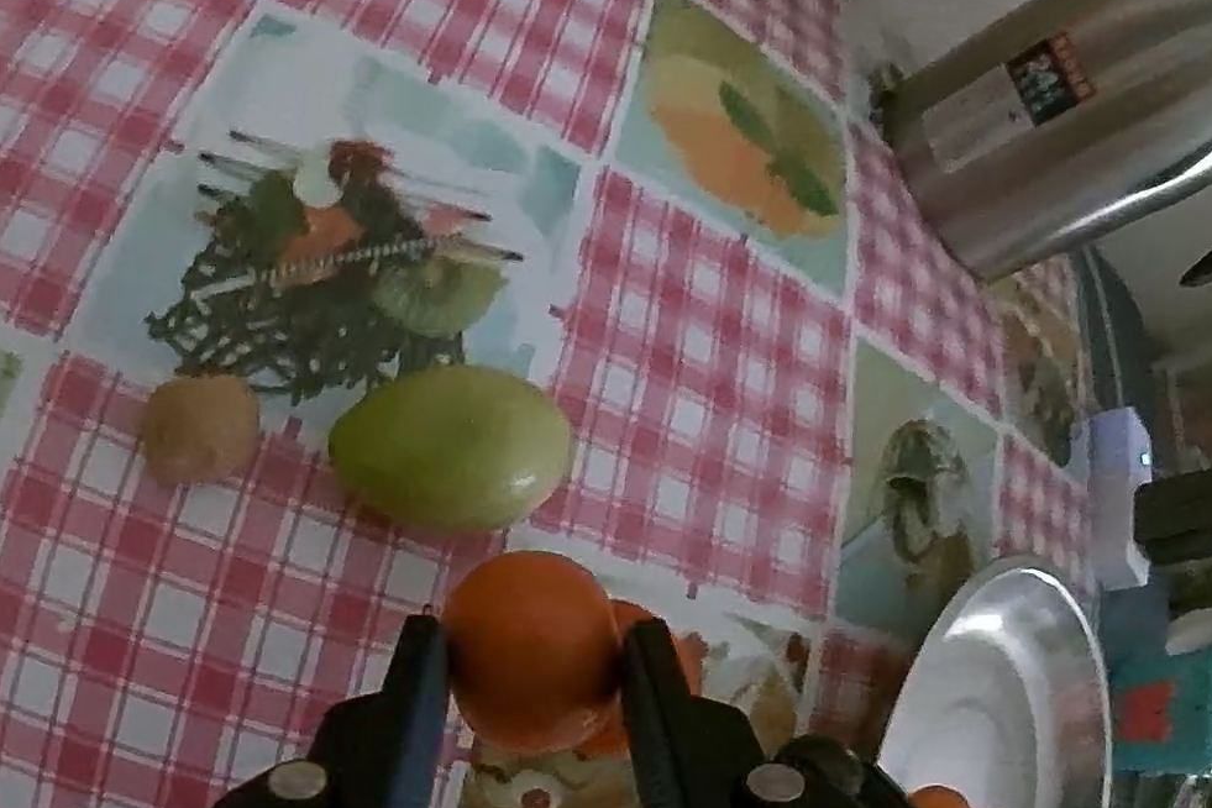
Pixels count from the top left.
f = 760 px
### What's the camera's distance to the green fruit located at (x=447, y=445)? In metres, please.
About 0.155 metres.

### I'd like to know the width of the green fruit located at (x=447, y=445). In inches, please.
Something like 1.4 inches.

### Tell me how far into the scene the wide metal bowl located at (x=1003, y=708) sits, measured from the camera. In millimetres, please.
Maybe 282 millimetres.

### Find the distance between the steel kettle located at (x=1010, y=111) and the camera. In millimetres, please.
Approximately 275 millimetres.

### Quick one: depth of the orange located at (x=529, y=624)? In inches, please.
Looks like 4.6 inches.

